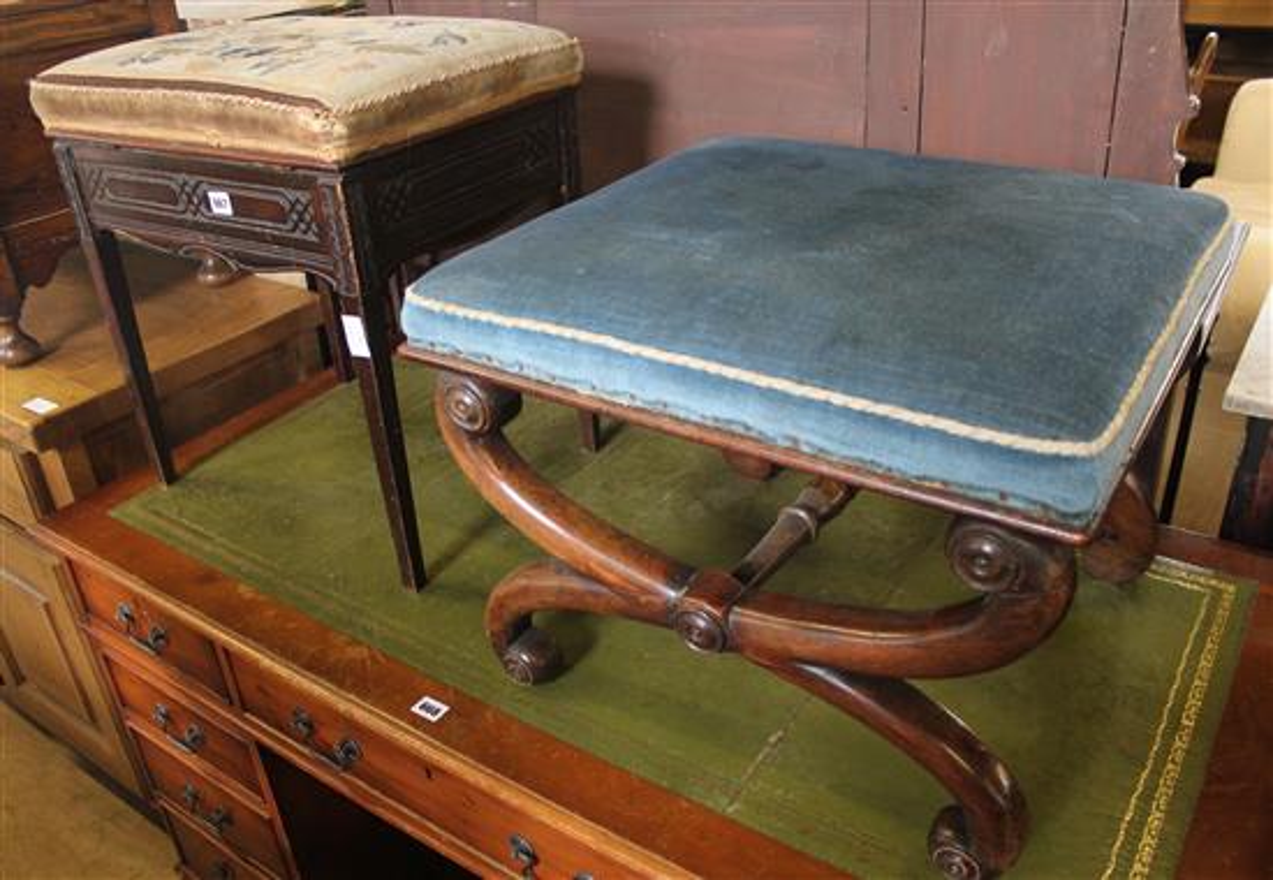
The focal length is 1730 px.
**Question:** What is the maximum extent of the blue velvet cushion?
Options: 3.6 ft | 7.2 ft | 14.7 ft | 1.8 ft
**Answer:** 1.8 ft

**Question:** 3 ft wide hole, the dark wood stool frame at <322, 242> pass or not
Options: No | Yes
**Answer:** Yes

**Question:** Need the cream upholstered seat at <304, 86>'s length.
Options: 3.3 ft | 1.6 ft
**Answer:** 1.6 ft

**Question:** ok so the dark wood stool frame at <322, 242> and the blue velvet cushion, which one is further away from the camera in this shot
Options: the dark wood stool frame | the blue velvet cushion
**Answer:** the dark wood stool frame

